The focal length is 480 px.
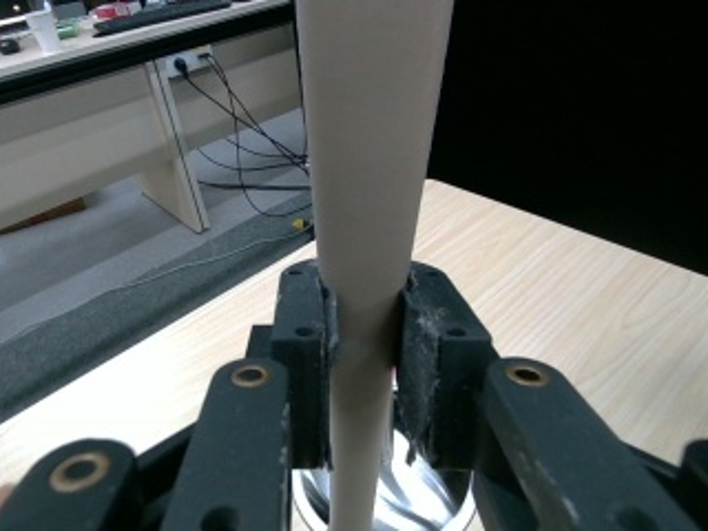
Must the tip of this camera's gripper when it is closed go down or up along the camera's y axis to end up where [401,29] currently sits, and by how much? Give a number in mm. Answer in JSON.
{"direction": "up", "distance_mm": 38}

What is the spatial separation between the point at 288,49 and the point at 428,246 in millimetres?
1473

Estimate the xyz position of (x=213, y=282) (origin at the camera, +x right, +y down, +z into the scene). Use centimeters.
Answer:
(-48.9, 5.8, 163.8)

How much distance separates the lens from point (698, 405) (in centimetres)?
41.8

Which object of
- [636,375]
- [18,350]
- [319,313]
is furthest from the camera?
[18,350]

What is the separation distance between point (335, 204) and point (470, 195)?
65.3cm

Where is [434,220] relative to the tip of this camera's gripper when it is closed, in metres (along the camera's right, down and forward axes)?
(0.106, -0.069, 0.547)

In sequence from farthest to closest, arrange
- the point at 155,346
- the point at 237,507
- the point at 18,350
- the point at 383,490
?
1. the point at 18,350
2. the point at 155,346
3. the point at 383,490
4. the point at 237,507

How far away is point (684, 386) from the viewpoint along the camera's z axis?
434 mm

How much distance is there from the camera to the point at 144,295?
1.594m

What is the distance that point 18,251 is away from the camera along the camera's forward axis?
1.839 m

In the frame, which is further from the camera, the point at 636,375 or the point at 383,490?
the point at 636,375

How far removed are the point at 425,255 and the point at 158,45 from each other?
2.755 ft

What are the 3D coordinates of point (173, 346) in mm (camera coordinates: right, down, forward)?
(-195, 87, 507)

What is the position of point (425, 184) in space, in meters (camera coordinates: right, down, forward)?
(0.107, -0.122, 0.738)

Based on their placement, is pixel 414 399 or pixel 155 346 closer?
pixel 414 399

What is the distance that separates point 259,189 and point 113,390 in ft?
5.712

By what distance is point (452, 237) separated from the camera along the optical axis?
24.63 inches

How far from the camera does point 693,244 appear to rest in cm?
88.4

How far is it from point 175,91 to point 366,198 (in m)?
1.707

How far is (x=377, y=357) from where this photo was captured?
0.355 feet

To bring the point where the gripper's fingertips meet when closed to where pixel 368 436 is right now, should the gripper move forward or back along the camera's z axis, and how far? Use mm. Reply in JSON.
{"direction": "forward", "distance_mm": 20}

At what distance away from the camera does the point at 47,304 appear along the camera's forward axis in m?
1.579

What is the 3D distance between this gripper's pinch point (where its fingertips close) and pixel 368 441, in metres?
0.048

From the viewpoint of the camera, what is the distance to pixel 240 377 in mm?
71

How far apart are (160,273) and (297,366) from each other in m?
1.748

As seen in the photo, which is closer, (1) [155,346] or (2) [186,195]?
(1) [155,346]
